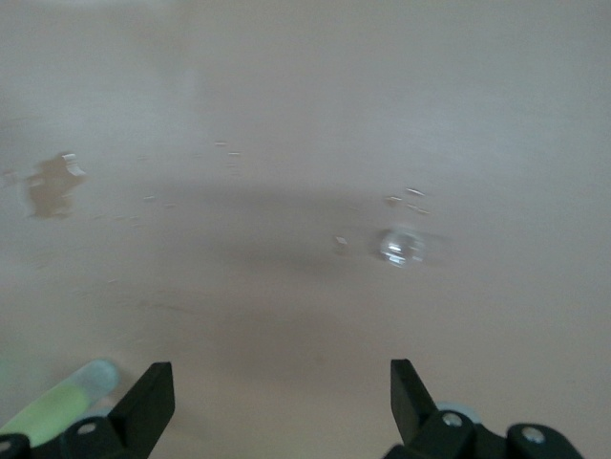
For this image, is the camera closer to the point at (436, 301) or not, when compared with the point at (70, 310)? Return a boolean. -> True
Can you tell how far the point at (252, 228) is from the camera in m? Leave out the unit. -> 0.625
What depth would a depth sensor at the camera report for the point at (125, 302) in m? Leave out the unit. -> 0.707
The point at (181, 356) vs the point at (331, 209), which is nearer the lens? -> point at (331, 209)
